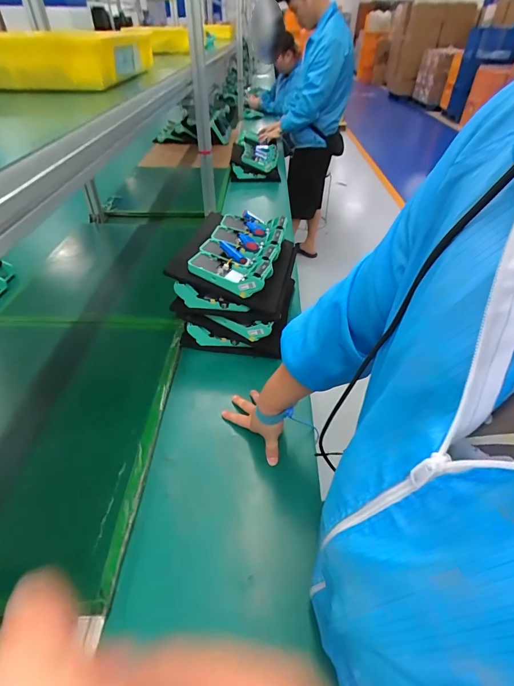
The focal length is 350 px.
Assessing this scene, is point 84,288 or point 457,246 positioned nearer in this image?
point 457,246

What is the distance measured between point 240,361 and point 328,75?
1778 mm

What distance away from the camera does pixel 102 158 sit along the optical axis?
20.47 inches

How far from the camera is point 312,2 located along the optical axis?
181.6 cm

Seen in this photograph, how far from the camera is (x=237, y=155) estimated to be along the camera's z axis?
5.915 ft

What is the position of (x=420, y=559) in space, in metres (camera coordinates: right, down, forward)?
(0.103, 0.136, 0.223)

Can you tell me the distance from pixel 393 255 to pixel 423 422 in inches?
6.61

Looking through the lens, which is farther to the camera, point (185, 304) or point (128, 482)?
point (185, 304)

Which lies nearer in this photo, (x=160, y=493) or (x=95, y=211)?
(x=160, y=493)

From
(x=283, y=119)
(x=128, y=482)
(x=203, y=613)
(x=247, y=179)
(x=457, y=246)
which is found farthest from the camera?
(x=283, y=119)

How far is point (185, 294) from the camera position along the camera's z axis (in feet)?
2.56

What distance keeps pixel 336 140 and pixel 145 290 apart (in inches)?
65.51

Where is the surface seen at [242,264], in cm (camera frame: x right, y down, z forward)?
(-3.3, -17.8, 80.9)

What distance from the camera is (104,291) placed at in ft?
3.78

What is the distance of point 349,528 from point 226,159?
2298 millimetres

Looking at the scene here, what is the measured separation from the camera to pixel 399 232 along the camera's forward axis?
1.075 feet

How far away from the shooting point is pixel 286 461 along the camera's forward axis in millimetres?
676

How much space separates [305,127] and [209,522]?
2.16 meters

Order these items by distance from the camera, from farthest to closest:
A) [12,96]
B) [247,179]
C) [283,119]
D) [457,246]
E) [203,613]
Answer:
[283,119]
[247,179]
[12,96]
[203,613]
[457,246]

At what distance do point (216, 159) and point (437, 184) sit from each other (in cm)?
208.0

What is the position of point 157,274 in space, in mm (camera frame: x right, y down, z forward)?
(-357, -246, 1278)

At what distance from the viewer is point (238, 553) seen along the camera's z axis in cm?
58.0

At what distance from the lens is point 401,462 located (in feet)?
0.82
